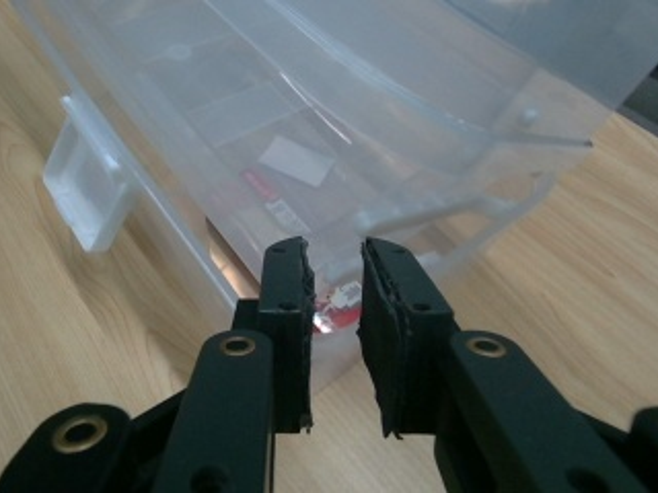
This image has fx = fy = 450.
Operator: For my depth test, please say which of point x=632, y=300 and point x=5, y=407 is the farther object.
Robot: point x=632, y=300
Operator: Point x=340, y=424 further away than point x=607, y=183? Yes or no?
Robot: no
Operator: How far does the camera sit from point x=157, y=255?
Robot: approx. 28.9 centimeters
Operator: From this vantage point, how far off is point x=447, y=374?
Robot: approx. 7.3 centimeters
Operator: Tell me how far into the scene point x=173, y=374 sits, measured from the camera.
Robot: approx. 24.9 centimeters
